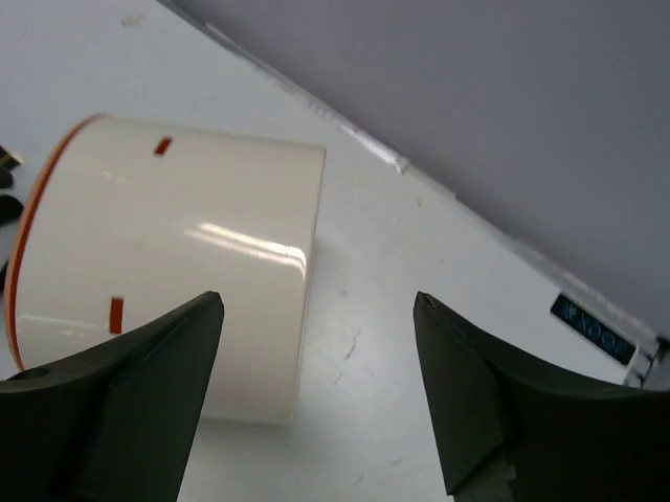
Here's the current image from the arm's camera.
Q1. Which lies at the greater depth: the point at (531,439) or the point at (613,327)?
A1. point at (613,327)

Q2. How far does the point at (448,224) lie from the point of view of this shot in cm? Just the number.
A2. 53.4

Q3. How far away does the point at (616,140) sit from the point where this was shot in cm? Just the number.
A3. 35.8

Q4. Please tell me the depth of the point at (37,466) as seen from the camera. (Unit: cm) Just the number.
A4. 6.1

Q5. What's the distance to the point at (141,176) from the camera position in cm? Just the number.
A5. 25.5

